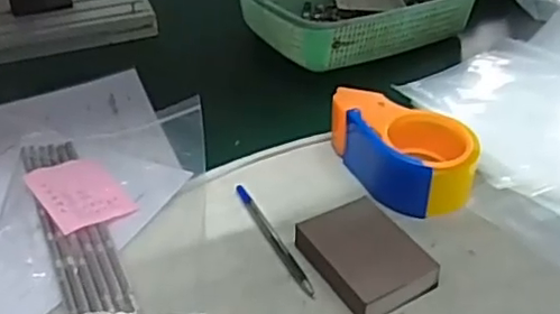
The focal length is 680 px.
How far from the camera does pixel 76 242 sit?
55.2 cm

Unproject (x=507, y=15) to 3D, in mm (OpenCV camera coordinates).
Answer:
(332, -207, 962)

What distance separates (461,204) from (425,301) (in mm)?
126

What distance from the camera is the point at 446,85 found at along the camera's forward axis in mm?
827

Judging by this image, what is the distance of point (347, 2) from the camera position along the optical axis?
0.882 metres

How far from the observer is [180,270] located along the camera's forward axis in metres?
0.523

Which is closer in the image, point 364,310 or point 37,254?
point 364,310

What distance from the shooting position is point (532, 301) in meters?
0.488

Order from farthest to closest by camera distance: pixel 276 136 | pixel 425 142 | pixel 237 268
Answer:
1. pixel 276 136
2. pixel 425 142
3. pixel 237 268

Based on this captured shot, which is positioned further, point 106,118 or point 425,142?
point 106,118

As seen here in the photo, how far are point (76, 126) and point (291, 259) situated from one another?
30.1 cm

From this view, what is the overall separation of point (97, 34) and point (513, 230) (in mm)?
565

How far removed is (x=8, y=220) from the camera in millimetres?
582

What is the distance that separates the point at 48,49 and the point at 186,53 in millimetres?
163

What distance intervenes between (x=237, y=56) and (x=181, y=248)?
37.7 cm

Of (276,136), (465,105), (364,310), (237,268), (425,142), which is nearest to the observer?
(364,310)

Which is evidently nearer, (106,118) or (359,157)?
(359,157)

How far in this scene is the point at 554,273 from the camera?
0.511 metres

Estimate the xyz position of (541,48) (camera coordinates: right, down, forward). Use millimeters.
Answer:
(318, -132, 800)

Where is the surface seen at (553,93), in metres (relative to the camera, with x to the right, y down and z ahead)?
(0.314, -0.073, 0.756)

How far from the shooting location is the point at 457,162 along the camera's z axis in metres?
0.580

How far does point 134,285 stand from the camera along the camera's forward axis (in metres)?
0.510

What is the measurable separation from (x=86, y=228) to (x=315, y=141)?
0.753 feet
